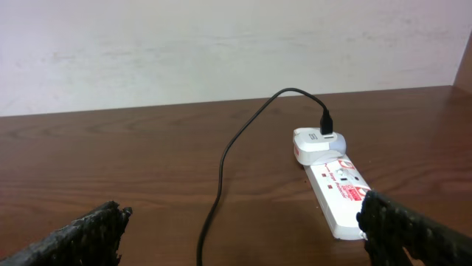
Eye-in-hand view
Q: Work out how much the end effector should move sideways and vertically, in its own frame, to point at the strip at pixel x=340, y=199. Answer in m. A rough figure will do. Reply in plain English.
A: The sideways and vertical offset from the gripper's axis to the strip at pixel x=340, y=199 is 0.13 meters to the right and 0.12 meters down.
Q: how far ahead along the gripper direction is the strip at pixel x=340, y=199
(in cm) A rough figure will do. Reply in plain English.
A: Along the tool axis, the strip at pixel x=340, y=199 sits beyond the tool tip by 16 centimeters.
